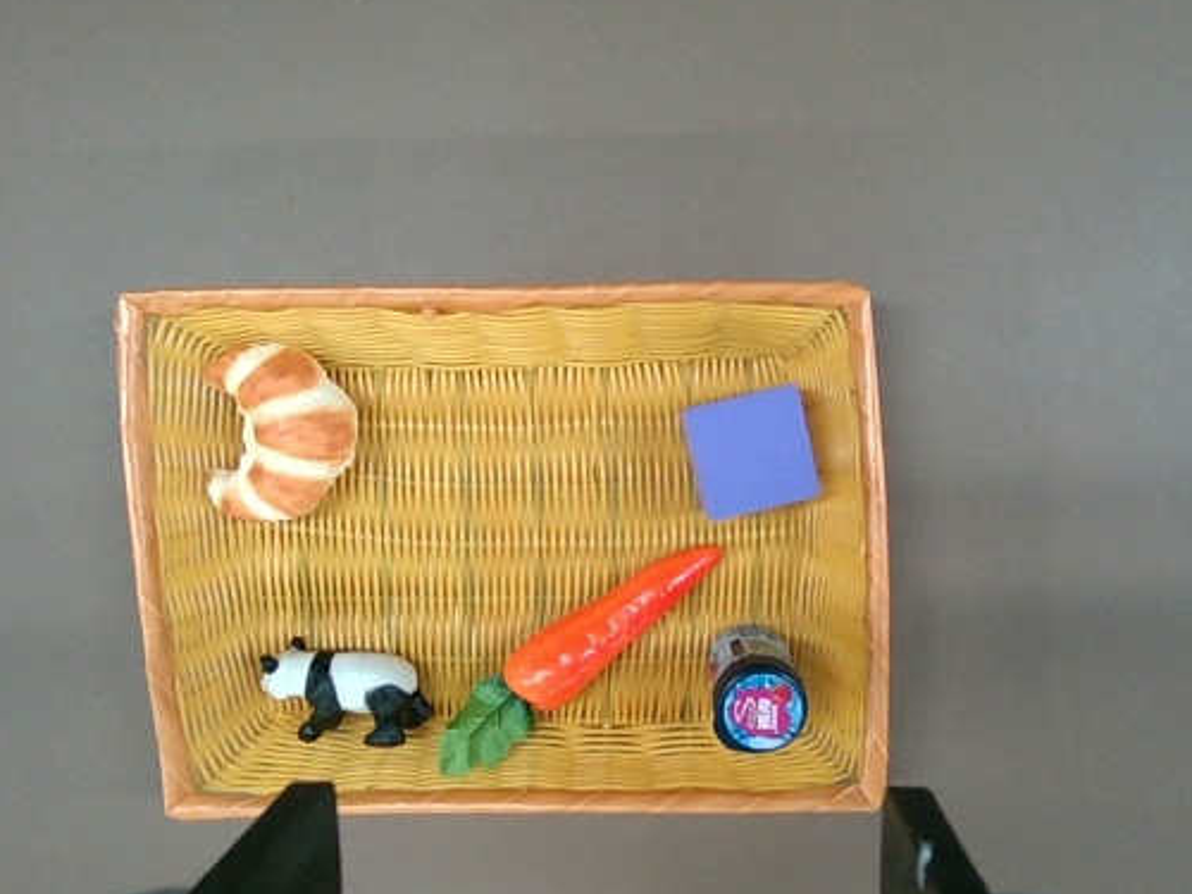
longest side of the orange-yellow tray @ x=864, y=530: 39.7cm
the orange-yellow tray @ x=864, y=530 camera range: 49.1cm
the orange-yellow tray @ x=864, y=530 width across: 27.9cm
